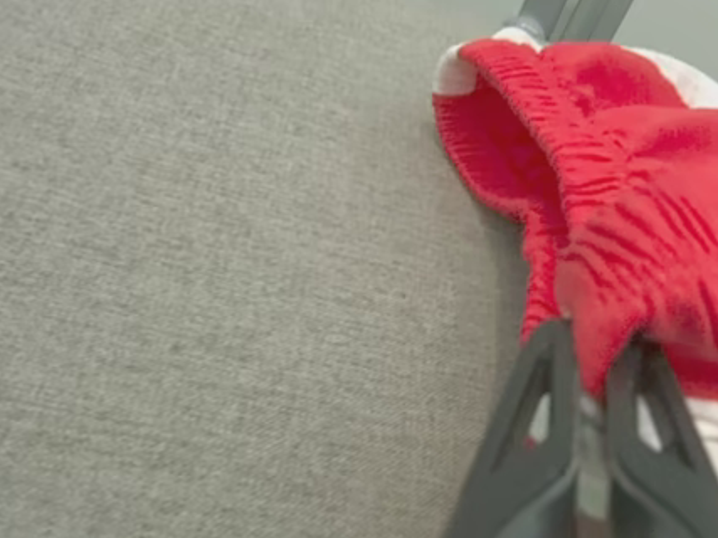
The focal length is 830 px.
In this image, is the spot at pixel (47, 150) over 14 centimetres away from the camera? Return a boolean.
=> True
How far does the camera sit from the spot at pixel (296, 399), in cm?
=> 17 centimetres
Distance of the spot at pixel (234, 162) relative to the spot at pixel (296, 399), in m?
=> 0.07 metres
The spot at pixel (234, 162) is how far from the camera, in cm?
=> 22 centimetres
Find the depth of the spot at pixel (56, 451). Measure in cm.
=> 16 centimetres
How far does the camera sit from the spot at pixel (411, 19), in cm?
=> 31 centimetres
